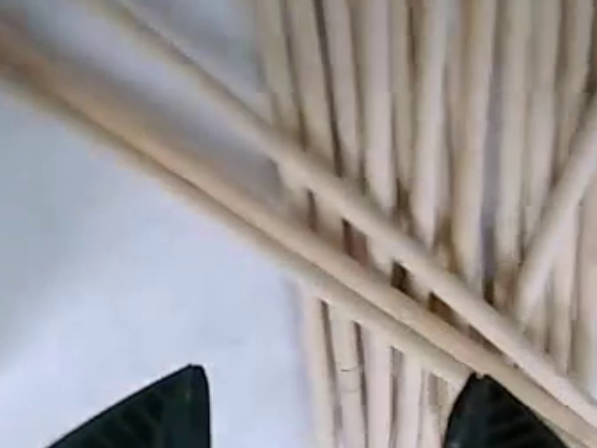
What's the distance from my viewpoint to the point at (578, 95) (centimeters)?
18.2
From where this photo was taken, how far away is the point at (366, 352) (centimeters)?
20.2
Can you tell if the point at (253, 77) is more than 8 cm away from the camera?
yes
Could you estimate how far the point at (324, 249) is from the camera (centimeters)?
18.7
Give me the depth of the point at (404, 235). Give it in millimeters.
187
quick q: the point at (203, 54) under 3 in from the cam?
no
